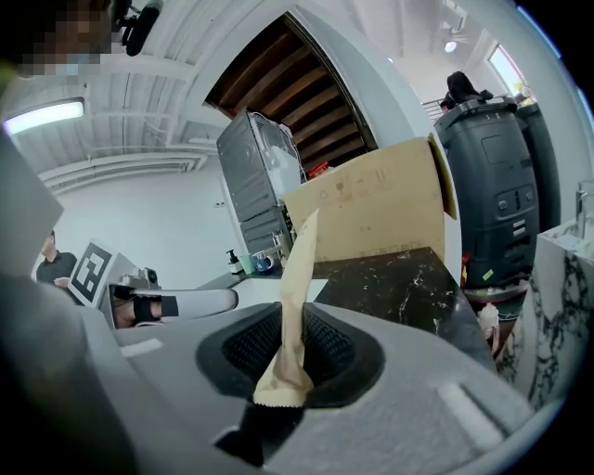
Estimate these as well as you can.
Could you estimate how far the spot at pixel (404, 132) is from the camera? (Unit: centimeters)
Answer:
49.8
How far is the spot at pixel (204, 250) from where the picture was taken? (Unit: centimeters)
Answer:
207.1
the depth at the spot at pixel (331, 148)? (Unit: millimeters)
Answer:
1822
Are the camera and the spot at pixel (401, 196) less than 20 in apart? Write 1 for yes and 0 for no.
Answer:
1
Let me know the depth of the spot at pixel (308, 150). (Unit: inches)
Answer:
73.1
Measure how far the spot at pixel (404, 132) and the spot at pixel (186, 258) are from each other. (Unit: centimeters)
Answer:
271.6
